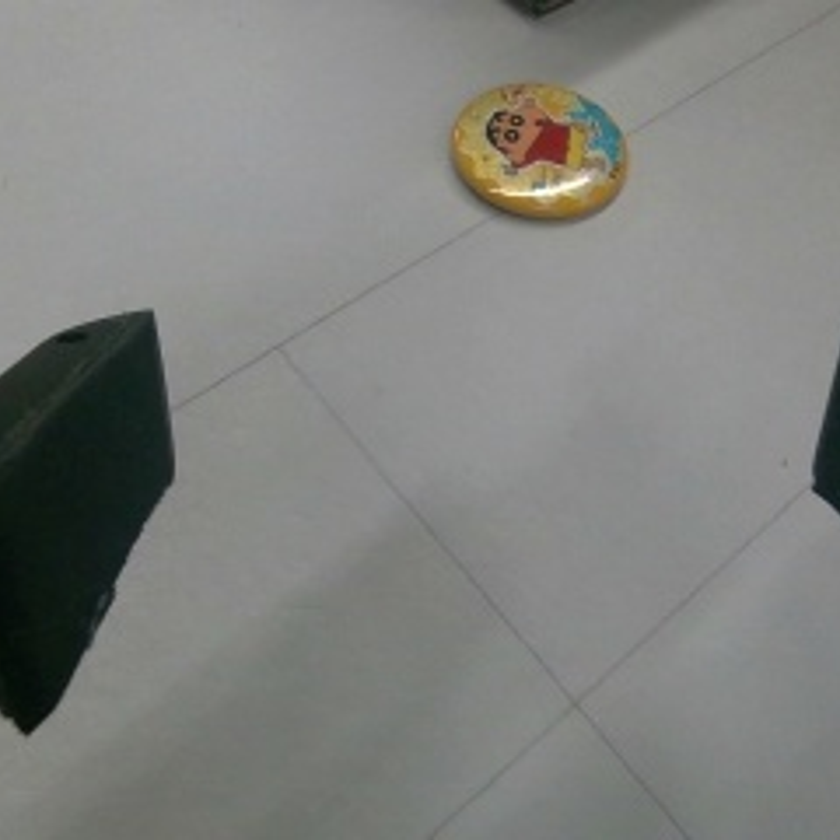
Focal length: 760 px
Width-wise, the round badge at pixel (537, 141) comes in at 0.04 m.
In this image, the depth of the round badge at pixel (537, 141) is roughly 0.18 m.
